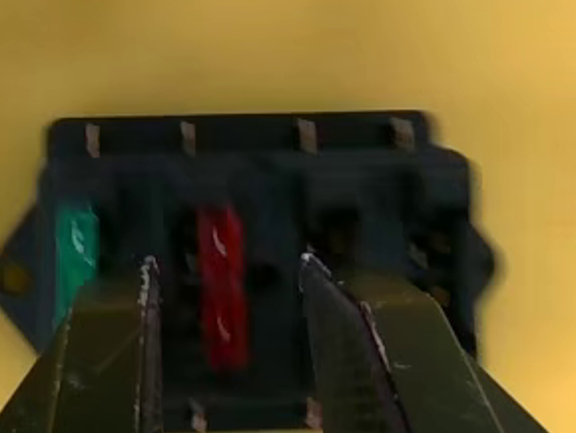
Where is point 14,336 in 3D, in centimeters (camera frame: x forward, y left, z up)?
(12.5, 4.6, -2.0)

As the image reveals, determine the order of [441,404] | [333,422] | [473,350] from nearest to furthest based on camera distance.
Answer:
1. [441,404]
2. [333,422]
3. [473,350]

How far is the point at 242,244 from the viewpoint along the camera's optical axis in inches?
4.80

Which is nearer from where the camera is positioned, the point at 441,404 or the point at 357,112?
the point at 441,404

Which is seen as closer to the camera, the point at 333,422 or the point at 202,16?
the point at 333,422

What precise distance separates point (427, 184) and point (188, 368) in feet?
0.16

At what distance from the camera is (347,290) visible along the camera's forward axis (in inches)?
3.30

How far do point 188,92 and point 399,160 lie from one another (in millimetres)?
39

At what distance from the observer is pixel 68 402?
6.5 centimetres

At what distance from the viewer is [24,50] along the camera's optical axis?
131 mm

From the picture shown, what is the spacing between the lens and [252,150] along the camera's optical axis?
12.7cm

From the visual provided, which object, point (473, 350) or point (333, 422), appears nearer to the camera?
point (333, 422)

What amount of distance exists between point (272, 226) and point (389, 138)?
28 mm

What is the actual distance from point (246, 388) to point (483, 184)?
61 mm

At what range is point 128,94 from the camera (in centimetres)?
13.6

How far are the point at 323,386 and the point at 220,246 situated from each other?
1.16 inches

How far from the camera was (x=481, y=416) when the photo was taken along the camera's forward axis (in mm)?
68

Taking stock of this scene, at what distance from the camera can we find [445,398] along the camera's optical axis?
0.225 feet

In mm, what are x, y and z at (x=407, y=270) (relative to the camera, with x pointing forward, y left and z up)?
(129, -18, -9)

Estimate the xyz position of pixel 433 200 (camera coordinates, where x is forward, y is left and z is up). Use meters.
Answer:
(0.128, -0.022, 0.002)

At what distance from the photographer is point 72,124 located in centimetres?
12.5

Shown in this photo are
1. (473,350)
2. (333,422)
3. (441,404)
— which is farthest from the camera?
(473,350)
